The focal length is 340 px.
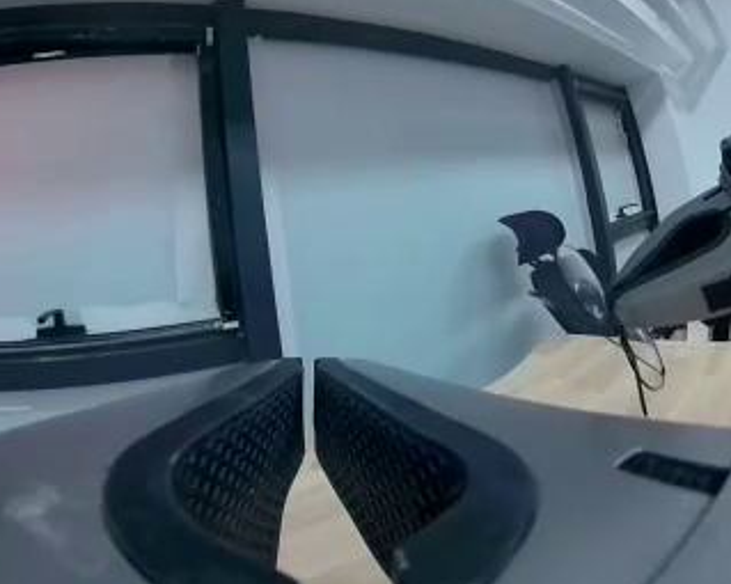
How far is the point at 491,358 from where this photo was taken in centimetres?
127.2

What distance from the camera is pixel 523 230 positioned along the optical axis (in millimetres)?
1079

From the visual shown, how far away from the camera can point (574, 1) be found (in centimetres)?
108.0

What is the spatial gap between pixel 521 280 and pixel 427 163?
60.0cm

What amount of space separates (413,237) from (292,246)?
38.5 centimetres

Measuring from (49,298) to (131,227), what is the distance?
0.254 m

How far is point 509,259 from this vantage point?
4.238ft

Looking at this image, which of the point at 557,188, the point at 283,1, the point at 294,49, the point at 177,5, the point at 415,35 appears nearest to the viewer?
the point at 177,5

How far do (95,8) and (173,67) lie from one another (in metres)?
0.264

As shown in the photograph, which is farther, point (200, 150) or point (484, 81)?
point (484, 81)

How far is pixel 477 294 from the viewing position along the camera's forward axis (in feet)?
3.972

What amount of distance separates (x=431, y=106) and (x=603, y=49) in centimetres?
103.8

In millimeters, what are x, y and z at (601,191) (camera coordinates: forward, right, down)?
(1510, 1146, -413)

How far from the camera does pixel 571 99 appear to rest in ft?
4.679

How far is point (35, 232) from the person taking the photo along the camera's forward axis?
552 millimetres

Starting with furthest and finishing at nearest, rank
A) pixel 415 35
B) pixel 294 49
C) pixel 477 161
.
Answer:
pixel 477 161, pixel 415 35, pixel 294 49

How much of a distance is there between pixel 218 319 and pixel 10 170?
60.5 cm

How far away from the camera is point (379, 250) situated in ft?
3.278

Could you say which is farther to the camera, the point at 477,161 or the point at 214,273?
the point at 477,161

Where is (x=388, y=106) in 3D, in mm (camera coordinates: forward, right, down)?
(981, 89, -568)

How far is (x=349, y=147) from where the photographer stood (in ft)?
3.031

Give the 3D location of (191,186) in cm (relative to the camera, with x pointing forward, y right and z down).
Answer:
(71.8, -40.8, -23.6)

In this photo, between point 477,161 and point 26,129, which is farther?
point 477,161
